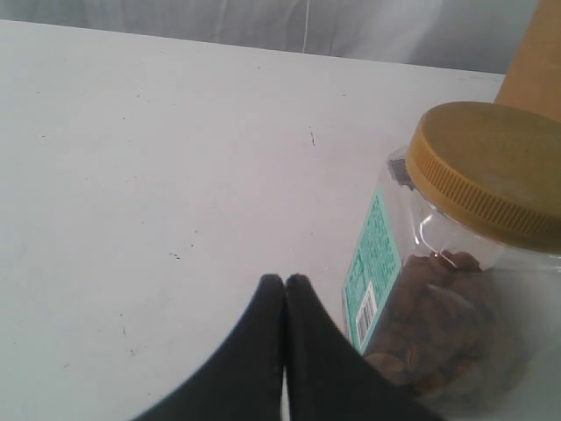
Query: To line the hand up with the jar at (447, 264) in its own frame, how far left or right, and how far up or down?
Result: Right 6.9cm; down 2.1cm
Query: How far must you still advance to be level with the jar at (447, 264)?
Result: Roughly 5.9cm
